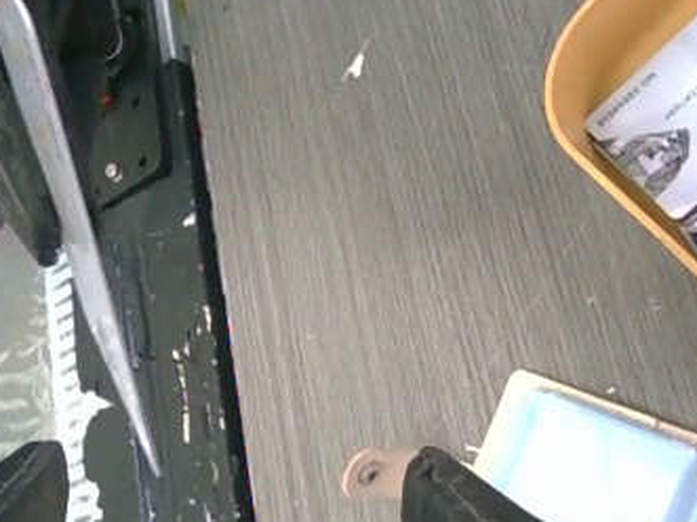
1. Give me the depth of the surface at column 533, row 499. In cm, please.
33
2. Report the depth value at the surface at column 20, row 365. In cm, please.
54
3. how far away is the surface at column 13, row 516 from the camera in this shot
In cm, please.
11
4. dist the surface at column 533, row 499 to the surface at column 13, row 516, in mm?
250
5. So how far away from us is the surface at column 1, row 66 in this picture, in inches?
7
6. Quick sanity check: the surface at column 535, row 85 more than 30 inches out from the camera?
no
